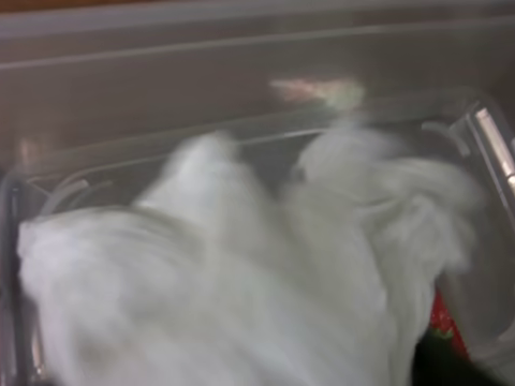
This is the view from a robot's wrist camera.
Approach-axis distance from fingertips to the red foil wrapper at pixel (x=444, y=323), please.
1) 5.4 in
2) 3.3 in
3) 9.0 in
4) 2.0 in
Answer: 2
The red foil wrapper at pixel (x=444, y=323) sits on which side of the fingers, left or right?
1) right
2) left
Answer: 1
